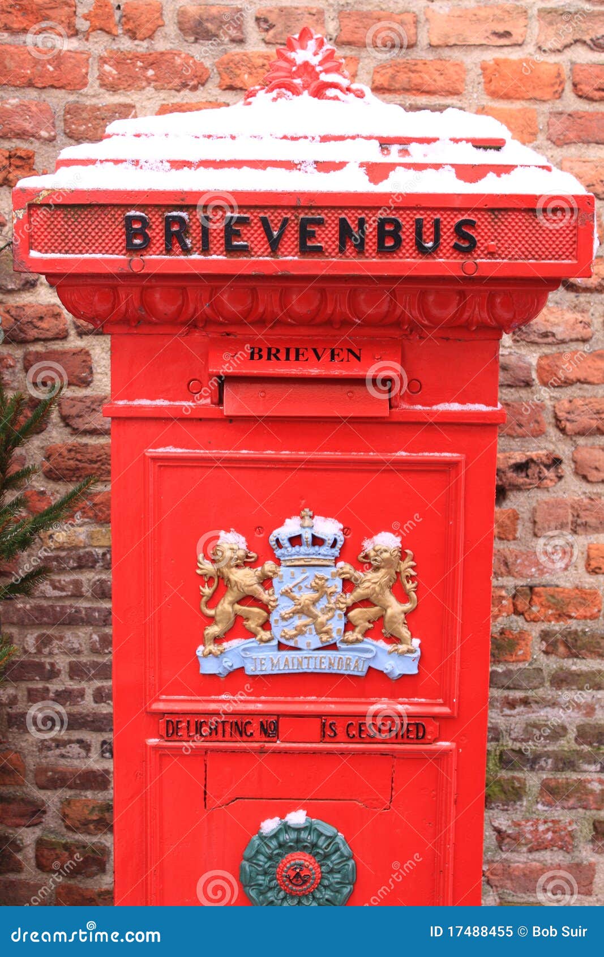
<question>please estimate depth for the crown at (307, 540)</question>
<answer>Roughly 5.2 feet.</answer>
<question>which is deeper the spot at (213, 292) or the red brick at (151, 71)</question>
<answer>The red brick at (151, 71).</answer>
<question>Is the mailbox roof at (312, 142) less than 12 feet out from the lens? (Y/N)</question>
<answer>Y.</answer>
